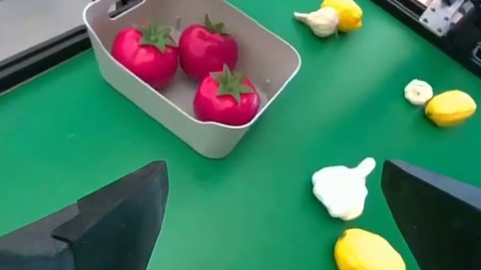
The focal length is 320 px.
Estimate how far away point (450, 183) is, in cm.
8.5
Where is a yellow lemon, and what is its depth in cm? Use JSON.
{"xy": [344, 5], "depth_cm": 50.3}
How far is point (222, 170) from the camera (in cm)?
34.5
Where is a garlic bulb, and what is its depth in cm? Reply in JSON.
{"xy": [322, 20], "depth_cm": 48.8}
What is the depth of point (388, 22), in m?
0.597
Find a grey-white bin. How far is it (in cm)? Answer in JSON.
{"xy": [174, 7], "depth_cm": 40.2}
